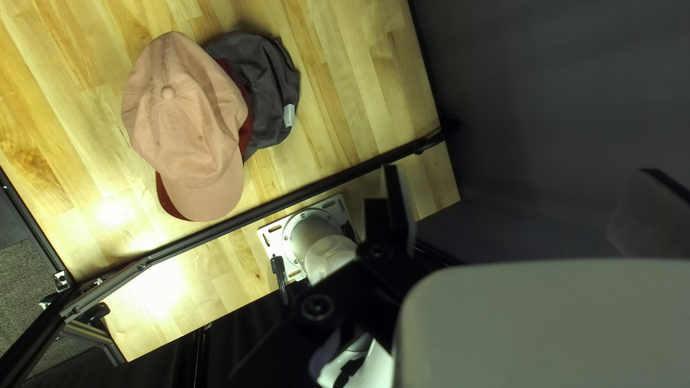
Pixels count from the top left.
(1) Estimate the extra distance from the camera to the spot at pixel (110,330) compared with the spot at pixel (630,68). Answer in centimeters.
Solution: 23.3 cm.
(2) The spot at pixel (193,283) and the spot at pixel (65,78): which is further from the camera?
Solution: The spot at pixel (193,283).
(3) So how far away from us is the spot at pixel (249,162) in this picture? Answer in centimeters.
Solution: 69.3 cm.
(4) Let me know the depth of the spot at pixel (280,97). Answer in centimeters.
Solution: 65.5 cm.
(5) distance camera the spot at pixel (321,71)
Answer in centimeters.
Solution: 71.0 cm.
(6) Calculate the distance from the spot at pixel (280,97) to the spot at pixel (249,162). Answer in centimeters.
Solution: 13.1 cm.
